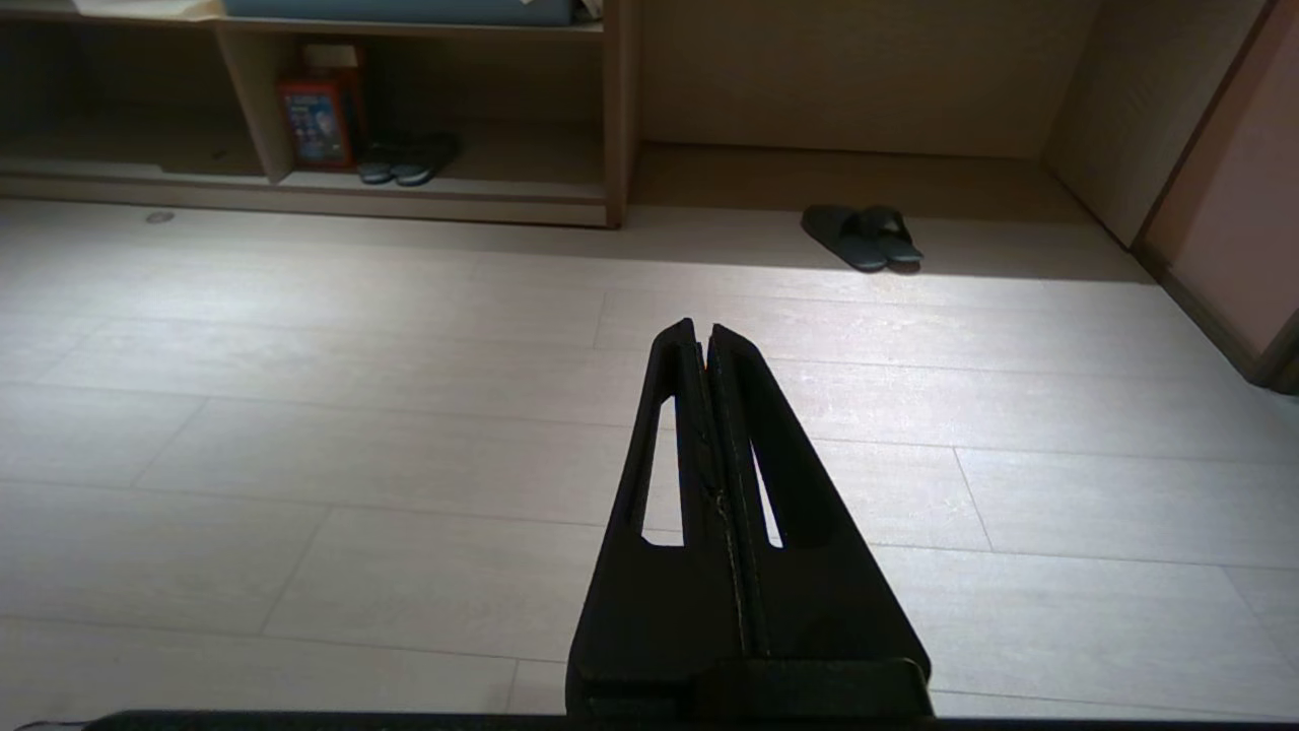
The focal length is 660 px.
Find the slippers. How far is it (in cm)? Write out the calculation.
Position in the image: (860, 243)
Edges: (812, 239), (911, 239)
Span in pixels = 911 - 812 = 99 px
True span ≈ 22.4 cm
Depth = focal length · true span / span in pixels = 660 · 22.4 / 99 = 149.3 cm
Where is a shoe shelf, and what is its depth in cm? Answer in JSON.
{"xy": [487, 207], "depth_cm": 153.2}
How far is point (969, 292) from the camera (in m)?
1.364
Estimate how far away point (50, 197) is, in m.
1.586
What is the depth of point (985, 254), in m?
1.477
